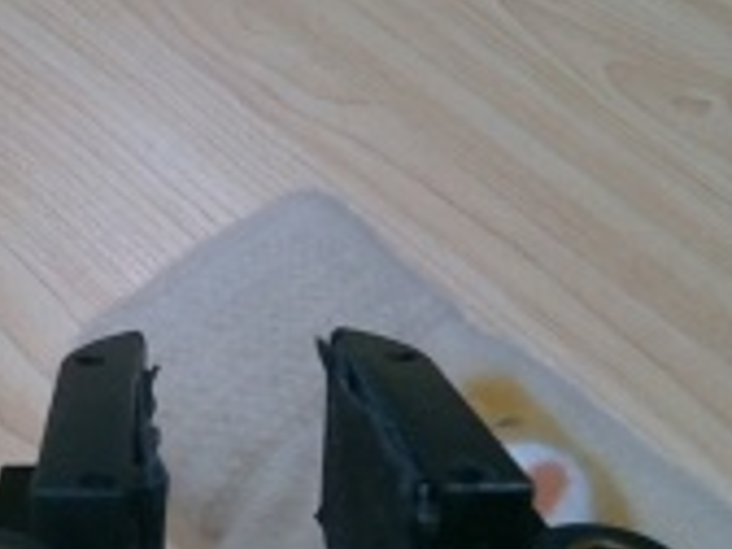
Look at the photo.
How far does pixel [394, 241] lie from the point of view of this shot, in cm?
23.7 centimeters
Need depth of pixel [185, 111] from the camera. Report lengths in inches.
10.0 inches
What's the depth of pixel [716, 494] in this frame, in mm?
209 millimeters
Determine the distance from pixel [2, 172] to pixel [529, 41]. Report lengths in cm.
15.0 centimeters
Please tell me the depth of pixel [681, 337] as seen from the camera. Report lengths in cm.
23.2 centimeters
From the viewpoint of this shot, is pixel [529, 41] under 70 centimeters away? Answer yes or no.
Yes
